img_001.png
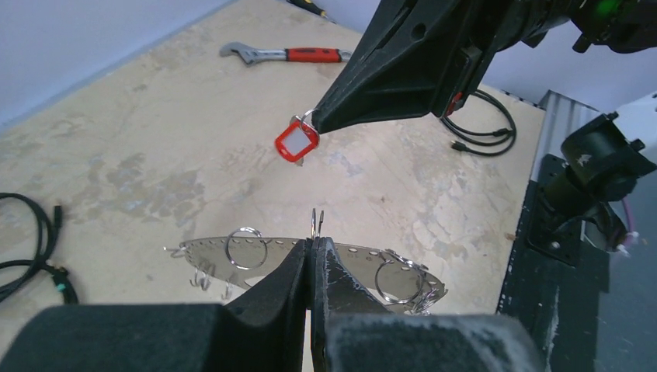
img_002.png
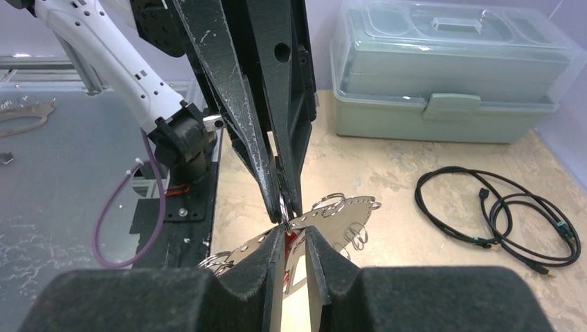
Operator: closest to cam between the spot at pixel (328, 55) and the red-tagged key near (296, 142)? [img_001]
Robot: The red-tagged key near (296, 142)
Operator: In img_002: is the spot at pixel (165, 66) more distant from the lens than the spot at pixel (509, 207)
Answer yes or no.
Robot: Yes
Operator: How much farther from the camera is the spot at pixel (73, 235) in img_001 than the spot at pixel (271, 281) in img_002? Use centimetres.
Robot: 32.1 cm
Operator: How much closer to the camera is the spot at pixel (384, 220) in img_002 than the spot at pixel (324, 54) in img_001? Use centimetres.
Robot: 13.2 cm
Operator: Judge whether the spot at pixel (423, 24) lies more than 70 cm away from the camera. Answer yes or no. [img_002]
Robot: No
